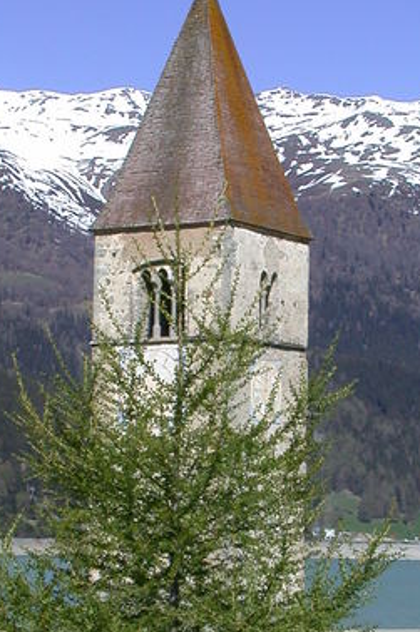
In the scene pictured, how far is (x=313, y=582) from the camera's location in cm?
2049

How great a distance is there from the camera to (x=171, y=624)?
64.5 feet

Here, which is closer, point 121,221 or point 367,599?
point 367,599

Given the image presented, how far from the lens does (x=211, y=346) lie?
2194 centimetres

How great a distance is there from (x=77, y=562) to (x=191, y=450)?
194cm

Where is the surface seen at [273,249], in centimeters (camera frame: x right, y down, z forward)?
(134, -138, 3680)

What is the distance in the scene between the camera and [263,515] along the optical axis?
20295 millimetres

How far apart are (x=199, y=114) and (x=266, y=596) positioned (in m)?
18.7

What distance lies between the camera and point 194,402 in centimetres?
2053

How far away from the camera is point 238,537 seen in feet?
65.8

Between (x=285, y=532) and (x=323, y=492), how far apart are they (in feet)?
4.08

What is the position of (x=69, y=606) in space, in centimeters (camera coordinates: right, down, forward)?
(-157, 323, 1930)

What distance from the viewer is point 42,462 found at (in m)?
20.6

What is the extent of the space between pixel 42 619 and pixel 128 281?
1811 centimetres

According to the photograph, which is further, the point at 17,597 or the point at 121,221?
the point at 121,221

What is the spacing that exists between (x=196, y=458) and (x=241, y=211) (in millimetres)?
15546

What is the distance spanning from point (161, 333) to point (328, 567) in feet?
52.8

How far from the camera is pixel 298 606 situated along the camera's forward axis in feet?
64.7

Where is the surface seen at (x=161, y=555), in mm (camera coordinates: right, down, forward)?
(-563, 2771, 20027)

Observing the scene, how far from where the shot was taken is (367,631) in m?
20.0

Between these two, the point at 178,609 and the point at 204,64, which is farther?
the point at 204,64
